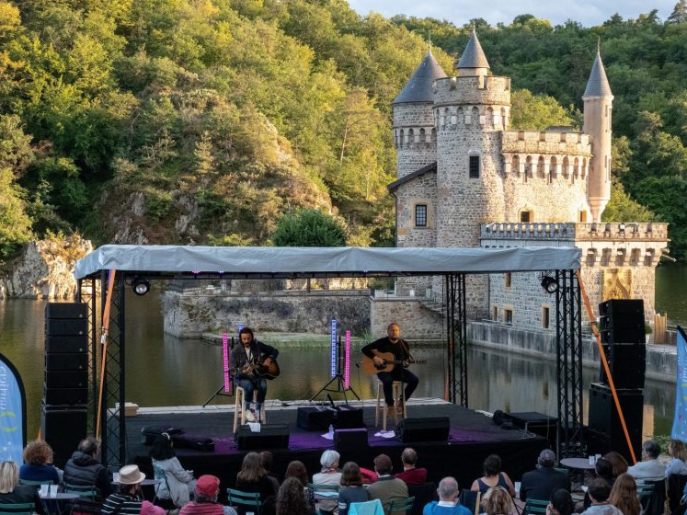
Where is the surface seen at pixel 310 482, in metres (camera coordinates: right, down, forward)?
(-0.32, 2.14, 11.64)

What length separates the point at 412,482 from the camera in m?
10.9

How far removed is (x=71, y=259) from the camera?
5553cm

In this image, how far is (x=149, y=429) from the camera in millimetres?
13951

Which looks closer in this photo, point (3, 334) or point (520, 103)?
point (3, 334)

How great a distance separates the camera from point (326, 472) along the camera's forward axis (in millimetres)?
10743

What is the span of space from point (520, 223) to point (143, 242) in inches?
1052

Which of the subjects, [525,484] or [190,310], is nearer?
[525,484]

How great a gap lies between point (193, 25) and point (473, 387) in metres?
48.4

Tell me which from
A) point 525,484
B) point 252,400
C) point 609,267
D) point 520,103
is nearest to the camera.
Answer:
point 525,484

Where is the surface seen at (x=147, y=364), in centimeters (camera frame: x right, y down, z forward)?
(-539, 295, 3364)

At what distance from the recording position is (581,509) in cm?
1099

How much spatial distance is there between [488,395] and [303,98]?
44135 mm

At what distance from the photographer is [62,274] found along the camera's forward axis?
179 feet

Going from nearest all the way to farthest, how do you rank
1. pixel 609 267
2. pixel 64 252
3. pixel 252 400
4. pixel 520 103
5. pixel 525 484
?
pixel 525 484
pixel 252 400
pixel 609 267
pixel 64 252
pixel 520 103

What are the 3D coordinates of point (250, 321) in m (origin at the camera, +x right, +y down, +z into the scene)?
(-3.17, 2.18, 41.66)

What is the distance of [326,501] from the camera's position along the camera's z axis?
10516mm

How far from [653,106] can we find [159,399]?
54.8 meters

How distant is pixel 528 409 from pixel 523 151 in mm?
16321

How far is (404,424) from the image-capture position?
46.1ft

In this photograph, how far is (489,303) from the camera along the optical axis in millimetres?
40487

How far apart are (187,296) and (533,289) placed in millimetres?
11706

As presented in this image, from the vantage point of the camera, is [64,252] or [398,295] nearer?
[398,295]
